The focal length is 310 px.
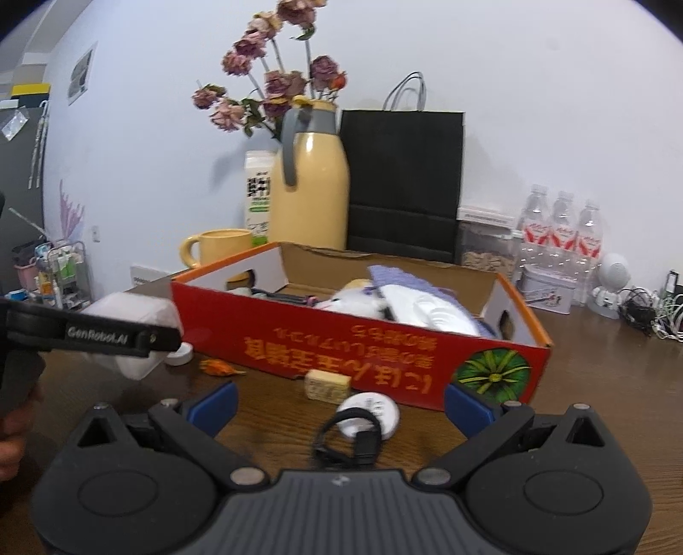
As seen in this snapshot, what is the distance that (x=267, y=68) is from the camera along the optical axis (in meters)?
0.639

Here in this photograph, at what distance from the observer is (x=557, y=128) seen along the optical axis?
18.44 inches

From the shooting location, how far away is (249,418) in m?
0.213

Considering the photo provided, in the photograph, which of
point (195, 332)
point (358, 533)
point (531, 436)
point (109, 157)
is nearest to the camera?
point (358, 533)

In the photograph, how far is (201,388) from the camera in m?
0.239

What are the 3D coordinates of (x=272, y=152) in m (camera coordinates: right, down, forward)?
(-0.147, -0.332, 0.609)

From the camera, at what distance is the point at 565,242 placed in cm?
50.0

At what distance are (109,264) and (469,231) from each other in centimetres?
152.8

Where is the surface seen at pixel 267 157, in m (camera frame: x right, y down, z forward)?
(-0.156, -0.316, 0.599)

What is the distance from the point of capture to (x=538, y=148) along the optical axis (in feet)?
1.655

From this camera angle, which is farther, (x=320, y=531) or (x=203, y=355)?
(x=203, y=355)

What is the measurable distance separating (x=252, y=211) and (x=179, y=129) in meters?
0.583

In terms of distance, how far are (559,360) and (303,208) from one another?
42.7 cm

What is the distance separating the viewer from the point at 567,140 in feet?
1.531

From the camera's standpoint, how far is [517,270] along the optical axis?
1.732 ft

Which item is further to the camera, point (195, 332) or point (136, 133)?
point (136, 133)

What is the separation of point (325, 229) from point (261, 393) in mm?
329

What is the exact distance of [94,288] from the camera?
1.351m

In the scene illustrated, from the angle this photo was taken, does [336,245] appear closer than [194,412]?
No

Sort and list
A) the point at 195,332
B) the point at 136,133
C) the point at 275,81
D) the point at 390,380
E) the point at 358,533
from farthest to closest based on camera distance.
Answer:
the point at 136,133 > the point at 275,81 > the point at 195,332 > the point at 390,380 > the point at 358,533

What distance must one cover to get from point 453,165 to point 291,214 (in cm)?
29.4

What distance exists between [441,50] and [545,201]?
1.322 feet

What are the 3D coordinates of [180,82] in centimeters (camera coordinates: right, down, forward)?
(-55.0, -77.3, 77.6)
